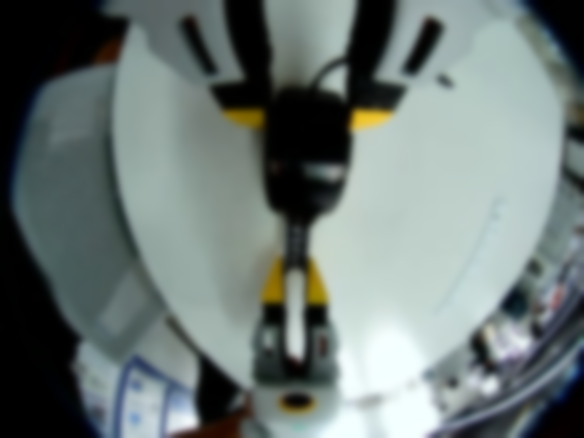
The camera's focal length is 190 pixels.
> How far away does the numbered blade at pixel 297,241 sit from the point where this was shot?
It's about 180 mm away.
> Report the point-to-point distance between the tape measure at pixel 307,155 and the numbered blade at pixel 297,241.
Best guess: 106 mm.
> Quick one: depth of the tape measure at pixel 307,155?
It's about 87 mm away.
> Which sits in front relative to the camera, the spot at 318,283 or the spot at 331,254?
The spot at 318,283 is closer.
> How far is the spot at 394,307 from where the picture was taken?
Somewhere near 290 mm.
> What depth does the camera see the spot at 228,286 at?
244 mm, roughly.
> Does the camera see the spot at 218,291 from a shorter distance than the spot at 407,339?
yes
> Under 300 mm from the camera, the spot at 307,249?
yes
